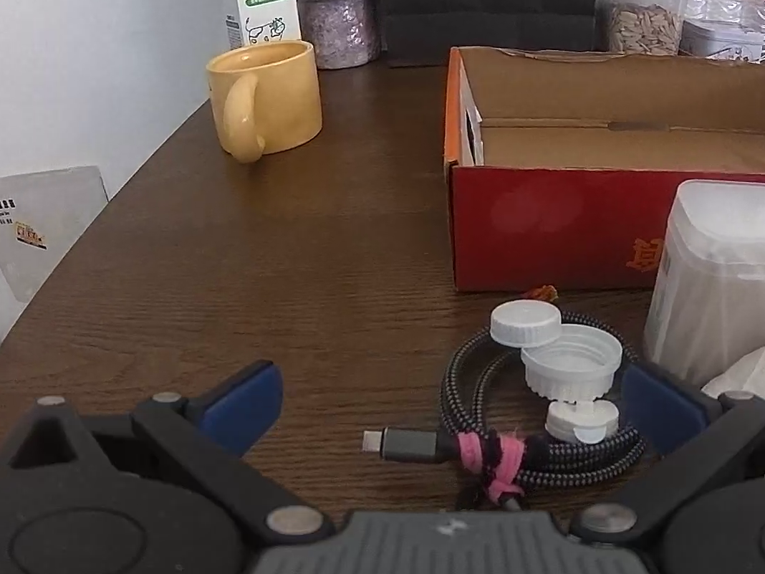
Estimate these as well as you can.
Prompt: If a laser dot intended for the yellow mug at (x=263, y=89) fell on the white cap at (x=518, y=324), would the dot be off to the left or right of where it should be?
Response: right

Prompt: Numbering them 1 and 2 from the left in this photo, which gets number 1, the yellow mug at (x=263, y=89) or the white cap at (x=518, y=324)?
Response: the yellow mug

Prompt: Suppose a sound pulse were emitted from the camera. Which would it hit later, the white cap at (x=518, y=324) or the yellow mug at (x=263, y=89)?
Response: the yellow mug

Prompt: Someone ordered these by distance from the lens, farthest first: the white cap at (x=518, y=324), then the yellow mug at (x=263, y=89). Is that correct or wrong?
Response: wrong

